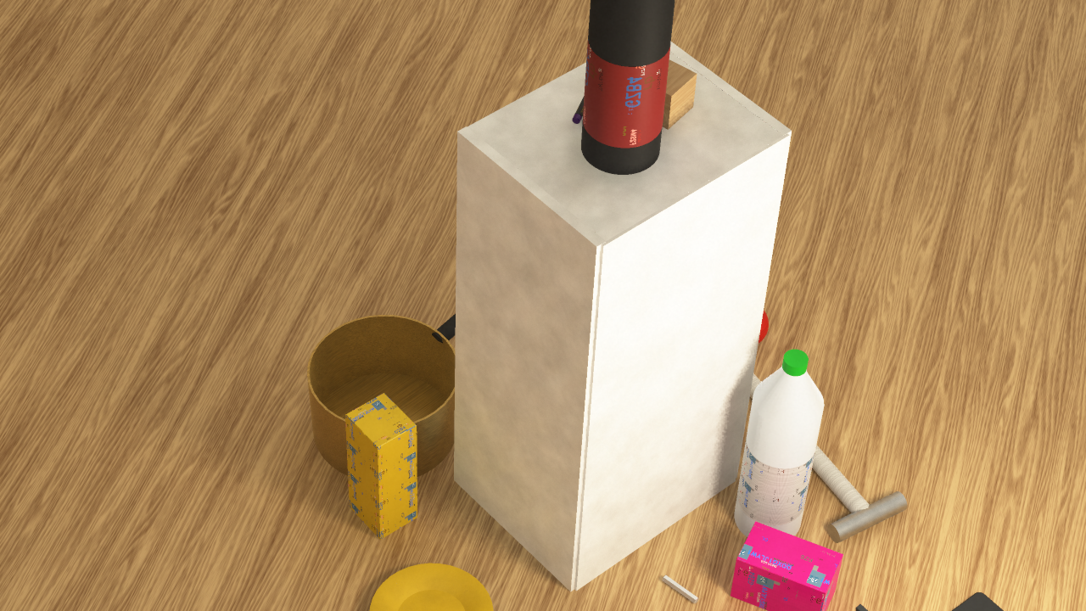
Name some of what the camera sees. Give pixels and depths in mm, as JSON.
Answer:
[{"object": "box", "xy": [382, 465], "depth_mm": 2734}, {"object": "bottle", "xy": [780, 448], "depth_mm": 2717}]

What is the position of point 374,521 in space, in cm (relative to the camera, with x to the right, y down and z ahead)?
(-21.6, 27.7, 282.4)

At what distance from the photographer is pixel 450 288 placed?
3.15 meters

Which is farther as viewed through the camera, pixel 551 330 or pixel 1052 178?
pixel 1052 178

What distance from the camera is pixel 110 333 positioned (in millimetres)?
3068

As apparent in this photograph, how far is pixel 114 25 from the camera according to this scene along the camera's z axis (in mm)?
3526

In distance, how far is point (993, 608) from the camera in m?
2.79

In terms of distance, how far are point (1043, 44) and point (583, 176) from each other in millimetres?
1416

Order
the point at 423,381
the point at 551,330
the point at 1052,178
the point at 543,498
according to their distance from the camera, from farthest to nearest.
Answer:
the point at 1052,178
the point at 423,381
the point at 543,498
the point at 551,330

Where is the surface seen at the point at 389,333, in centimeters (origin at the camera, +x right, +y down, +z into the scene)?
(-20.8, 3.8, 297.6)

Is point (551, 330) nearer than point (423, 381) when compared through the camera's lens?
Yes

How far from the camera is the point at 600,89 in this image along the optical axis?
2.35m

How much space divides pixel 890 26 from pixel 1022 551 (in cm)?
106.5

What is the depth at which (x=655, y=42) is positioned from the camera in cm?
229.6

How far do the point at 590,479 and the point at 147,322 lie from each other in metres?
0.78

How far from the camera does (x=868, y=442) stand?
9.781ft

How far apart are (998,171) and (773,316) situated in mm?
484

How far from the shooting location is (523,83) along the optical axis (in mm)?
3464
